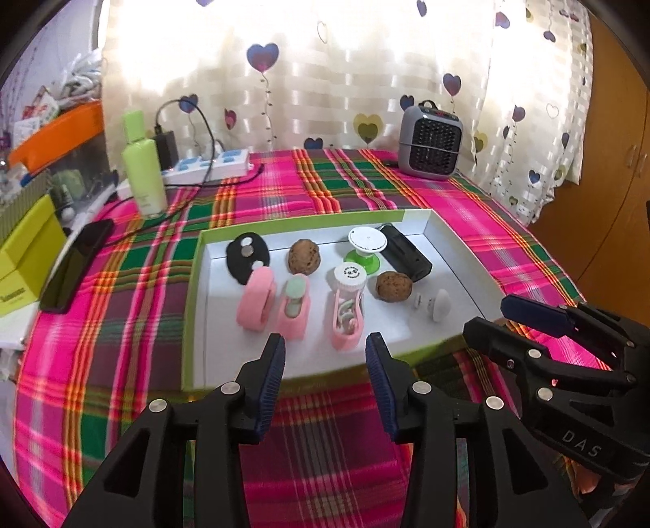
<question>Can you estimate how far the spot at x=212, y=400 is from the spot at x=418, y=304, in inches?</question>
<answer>6.9 inches</answer>
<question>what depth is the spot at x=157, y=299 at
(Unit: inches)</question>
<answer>7.5 inches</answer>
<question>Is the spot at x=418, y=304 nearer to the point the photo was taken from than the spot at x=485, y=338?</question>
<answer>no</answer>
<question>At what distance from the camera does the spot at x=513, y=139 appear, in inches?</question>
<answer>22.6 inches</answer>
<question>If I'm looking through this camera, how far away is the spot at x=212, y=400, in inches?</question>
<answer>2.7 inches</answer>
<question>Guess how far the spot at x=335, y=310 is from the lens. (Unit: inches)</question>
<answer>6.9 inches</answer>
